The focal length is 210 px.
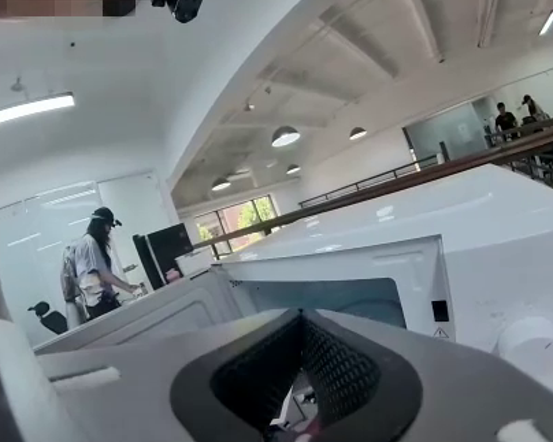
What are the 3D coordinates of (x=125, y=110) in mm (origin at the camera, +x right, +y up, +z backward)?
(-2598, 1774, -2847)

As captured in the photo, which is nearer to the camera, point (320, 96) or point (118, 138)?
point (118, 138)

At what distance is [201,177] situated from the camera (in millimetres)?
5571

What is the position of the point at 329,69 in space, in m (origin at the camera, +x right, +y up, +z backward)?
(1.096, 3.364, -3.778)

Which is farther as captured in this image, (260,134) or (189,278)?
(260,134)

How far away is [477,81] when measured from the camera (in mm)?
3065

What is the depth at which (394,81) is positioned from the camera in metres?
4.525

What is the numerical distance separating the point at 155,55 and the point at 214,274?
131.54 inches

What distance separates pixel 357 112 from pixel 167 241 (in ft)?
20.139

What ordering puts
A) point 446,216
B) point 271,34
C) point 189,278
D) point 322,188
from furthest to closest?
point 322,188 > point 271,34 > point 189,278 > point 446,216

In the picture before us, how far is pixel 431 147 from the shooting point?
15.571 feet

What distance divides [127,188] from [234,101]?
230.2cm

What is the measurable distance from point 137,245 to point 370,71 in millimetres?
5829

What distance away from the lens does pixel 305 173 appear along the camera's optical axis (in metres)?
6.882

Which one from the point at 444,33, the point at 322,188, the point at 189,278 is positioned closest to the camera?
the point at 189,278

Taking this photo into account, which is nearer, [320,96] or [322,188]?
[320,96]

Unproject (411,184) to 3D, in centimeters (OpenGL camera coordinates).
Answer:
(57.3, 15.1, -76.2)

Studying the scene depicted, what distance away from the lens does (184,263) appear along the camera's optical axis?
1461 millimetres

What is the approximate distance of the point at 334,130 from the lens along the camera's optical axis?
6.075m

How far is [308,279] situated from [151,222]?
3.509 metres

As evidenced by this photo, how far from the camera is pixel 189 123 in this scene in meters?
2.197

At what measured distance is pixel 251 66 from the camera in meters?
1.339

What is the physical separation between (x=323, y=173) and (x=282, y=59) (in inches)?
163.96
